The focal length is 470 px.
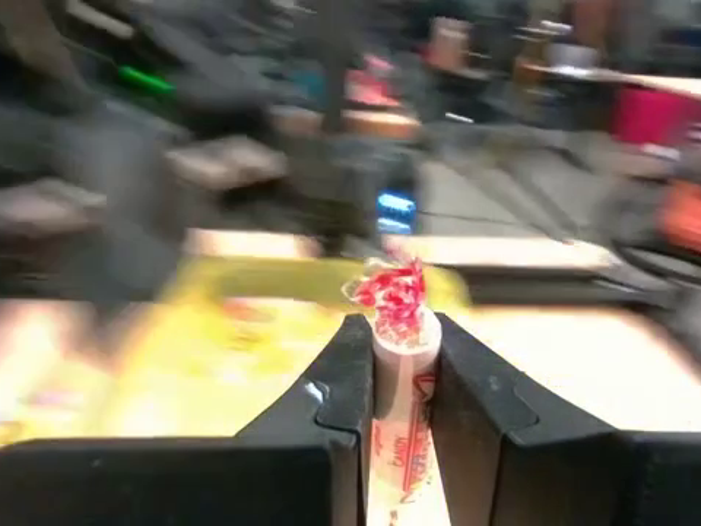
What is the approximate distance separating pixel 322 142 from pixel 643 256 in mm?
2832

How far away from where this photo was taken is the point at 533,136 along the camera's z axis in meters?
4.536

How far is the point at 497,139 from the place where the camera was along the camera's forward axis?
459.1 cm

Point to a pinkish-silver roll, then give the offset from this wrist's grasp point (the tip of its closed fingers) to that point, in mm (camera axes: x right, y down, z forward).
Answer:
(393, 383), offset (-4, 6, -15)

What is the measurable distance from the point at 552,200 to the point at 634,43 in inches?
79.80

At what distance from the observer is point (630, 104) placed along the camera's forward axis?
437.1 cm

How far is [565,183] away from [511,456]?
4074 millimetres

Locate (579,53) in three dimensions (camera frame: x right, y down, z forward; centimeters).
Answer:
(206.1, -189.0, 420.6)

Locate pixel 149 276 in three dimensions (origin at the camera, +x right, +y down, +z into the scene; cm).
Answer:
(-6.2, 0.4, 14.7)

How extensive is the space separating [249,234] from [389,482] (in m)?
0.612

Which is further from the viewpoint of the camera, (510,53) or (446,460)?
(510,53)

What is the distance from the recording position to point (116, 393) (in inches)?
15.86

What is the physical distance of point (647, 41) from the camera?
412.9cm

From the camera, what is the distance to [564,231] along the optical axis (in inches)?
112.85

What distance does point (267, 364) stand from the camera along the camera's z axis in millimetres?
404

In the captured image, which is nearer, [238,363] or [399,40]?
[238,363]

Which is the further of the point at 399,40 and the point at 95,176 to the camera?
the point at 399,40

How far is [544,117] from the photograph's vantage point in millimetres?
4471
